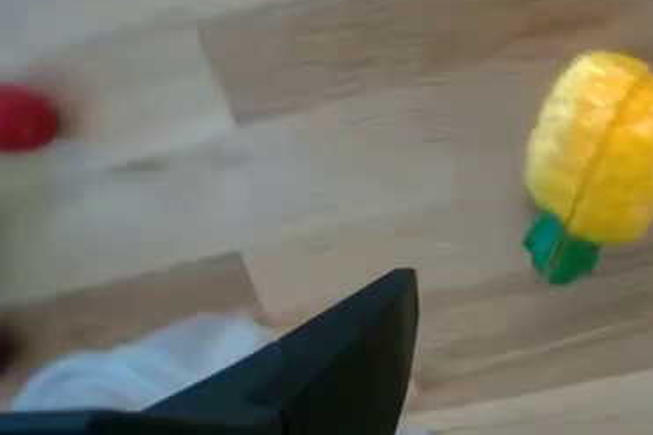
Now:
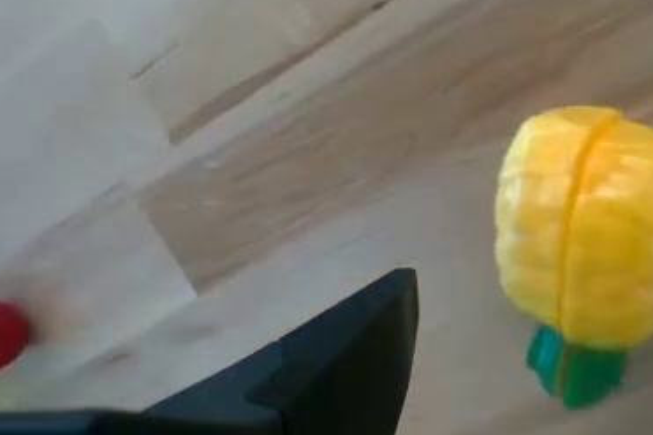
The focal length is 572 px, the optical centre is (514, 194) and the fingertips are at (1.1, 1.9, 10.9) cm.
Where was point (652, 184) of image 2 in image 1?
out of view
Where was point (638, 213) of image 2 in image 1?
out of view
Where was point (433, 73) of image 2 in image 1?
out of view
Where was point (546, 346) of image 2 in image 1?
[546, 232]
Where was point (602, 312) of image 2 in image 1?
[604, 216]
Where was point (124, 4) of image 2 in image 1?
out of view
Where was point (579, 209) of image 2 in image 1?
[616, 137]
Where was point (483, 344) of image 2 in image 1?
[485, 222]
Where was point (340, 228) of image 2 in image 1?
[388, 99]
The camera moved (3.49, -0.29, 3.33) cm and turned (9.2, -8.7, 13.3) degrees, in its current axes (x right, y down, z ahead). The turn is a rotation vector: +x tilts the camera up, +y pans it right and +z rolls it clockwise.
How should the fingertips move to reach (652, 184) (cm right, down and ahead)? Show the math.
In image 1: out of view, so can't triangulate
Depth ≈ 11.5 cm
Right of the camera = (x - centre x) × depth / focal length = (652 - 514) × 11.5 / 572 = 2.8 cm
Down from the camera = (y - centre y) × depth / focal length = (184 - 194) × 11.5 / 572 = -0.2 cm
From the fingertips = (right, down, depth) - fingertips = (2.8, -0.2, 11.5) - (1.1, 1.9, 10.9) = (1.7, -2.1, 0.6) cm
Between the fingers? maybe
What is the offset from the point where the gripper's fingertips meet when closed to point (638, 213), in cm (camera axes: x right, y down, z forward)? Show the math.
In image 1: out of view, so can't triangulate
Depth ≈ 11.4 cm
Right of the camera = (x - centre x) × depth / focal length = (638 - 514) × 11.4 / 572 = 2.5 cm
Down from the camera = (y - centre y) × depth / focal length = (213 - 194) × 11.4 / 572 = 0.4 cm
From the fingertips = (right, down, depth) - fingertips = (2.5, 0.4, 11.4) - (1.1, 1.9, 10.9) = (1.4, -1.5, 0.5) cm
Between the fingers? maybe
